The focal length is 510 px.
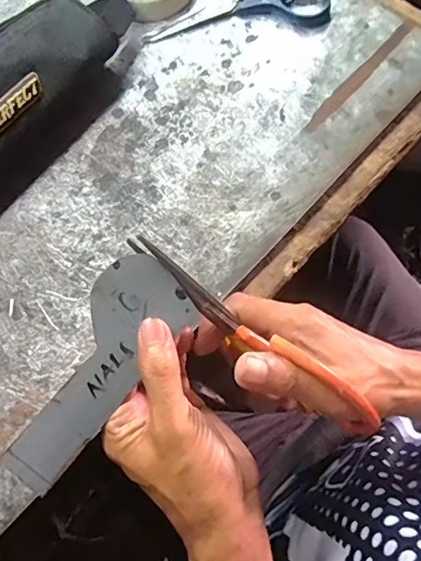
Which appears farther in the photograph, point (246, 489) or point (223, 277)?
point (223, 277)

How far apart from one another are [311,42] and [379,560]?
400 millimetres

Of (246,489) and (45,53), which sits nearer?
(246,489)

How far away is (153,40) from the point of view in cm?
46.5

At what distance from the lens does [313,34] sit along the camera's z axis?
45.5 cm

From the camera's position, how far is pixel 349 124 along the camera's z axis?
1.391 feet

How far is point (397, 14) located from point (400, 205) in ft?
3.033

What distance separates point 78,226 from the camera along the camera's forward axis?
16.54 inches

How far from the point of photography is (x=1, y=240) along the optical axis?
417 millimetres

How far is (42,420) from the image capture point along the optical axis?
0.282m

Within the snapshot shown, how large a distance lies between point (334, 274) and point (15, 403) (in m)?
0.477

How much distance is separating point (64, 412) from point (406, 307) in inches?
19.26

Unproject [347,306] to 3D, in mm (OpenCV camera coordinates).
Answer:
(179, 33, 675)

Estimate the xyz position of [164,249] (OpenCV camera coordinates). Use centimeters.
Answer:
(-3.7, -2.5, 41.0)

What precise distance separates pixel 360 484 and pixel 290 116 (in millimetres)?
293

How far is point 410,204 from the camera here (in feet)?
4.326

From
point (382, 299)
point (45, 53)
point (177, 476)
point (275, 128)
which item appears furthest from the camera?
point (382, 299)

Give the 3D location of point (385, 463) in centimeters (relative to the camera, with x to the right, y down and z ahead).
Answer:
(13.0, 13.6, 39.0)

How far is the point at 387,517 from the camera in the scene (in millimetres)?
320

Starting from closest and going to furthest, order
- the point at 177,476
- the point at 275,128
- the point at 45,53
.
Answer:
1. the point at 177,476
2. the point at 45,53
3. the point at 275,128

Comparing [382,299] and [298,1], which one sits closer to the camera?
[298,1]

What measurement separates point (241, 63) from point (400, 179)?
986mm

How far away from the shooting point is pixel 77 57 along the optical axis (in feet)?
1.304
